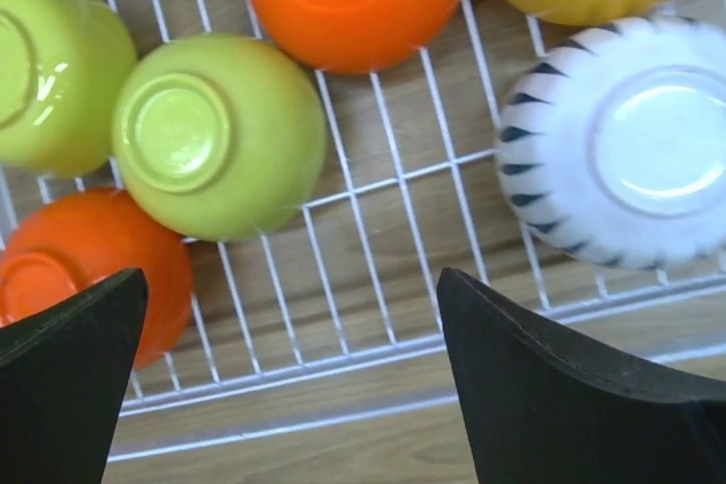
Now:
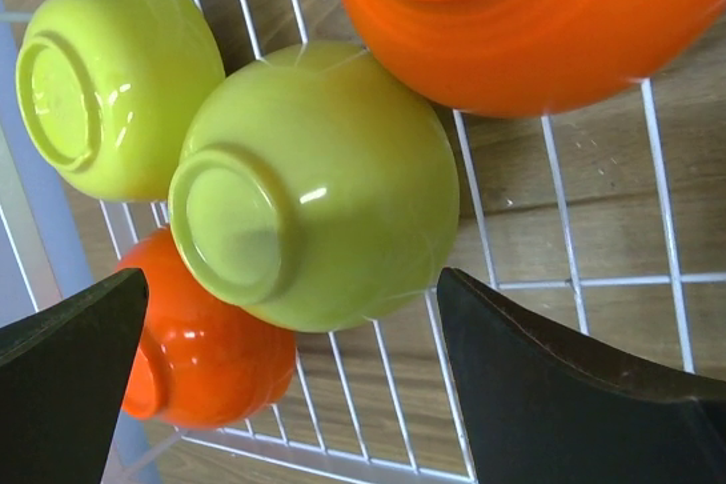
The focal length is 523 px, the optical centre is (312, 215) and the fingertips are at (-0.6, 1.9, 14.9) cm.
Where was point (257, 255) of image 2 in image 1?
[202, 149]
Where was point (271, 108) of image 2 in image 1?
[212, 54]
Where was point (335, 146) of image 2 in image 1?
[259, 80]
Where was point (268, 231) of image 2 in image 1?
[213, 132]
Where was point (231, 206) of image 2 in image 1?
[181, 117]
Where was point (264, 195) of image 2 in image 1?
[216, 104]
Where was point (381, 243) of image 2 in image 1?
[283, 157]
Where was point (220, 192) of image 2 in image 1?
[172, 107]
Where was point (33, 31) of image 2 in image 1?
out of view
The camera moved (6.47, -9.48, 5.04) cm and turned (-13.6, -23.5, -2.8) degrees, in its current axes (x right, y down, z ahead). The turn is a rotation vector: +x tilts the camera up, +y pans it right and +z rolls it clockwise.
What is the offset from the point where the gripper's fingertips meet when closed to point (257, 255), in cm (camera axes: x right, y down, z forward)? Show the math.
Match in image 1: (202, 149)
Lens distortion: small
Corrected for the turn = (202, 149) rotated by (13.6, 23.5, 2.8) degrees = (427, 14)
Parallax in y = 14 - 255 = -241 px
Pixels from centre = 14 - 215 = -201 px
Depth = (focal length * move down - pixels from centre * move ahead) / parallax = (523 * (-9.48) - (-201) * 5.04) / (-241) = (-4958.04 - (-1013.04)) / (-241) = -3945 / (-241) = 16.4 cm
Right of the camera = (x - centre x) * depth / focal length = (257 - 312) * 16.4 / 523 = -1.7 cm
Down from the camera = (y - centre y) * depth / focal length = (255 - 215) * 16.4 / 523 = 1.3 cm
From the fingertips = (right, down, depth) - fingertips = (-1.7, 1.3, 16.4) - (-0.6, 1.9, 14.9) = (-1.1, -0.6, 1.5) cm
Between the fingers? maybe
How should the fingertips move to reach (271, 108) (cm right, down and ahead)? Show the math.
Match in image 1: (212, 54)
Lens distortion: small
Corrected for the turn = (212, 54) rotated by (13.6, 23.5, 2.8) degrees = (444, -100)
Parallax in y = -100 - 108 = -208 px
Pixels from centre = -100 - 215 = -315 px
Depth = (focal length * move down - pixels from centre * move ahead) / parallax = (523 * (-9.48) - (-315) * 5.04) / (-208) = (-4958.04 - (-1587.6)) / (-208) = -3370.44 / (-208) = 16.2 cm
Right of the camera = (x - centre x) * depth / focal length = (271 - 312) * 16.2 / 523 = -1.3 cm
Down from the camera = (y - centre y) * depth / focal length = (108 - 215) * 16.2 / 523 = -3.3 cm
From the fingertips = (right, down, depth) - fingertips = (-1.3, -3.3, 16.2) - (-0.6, 1.9, 14.9) = (-0.7, -5.2, 1.3) cm
Between the fingers? no
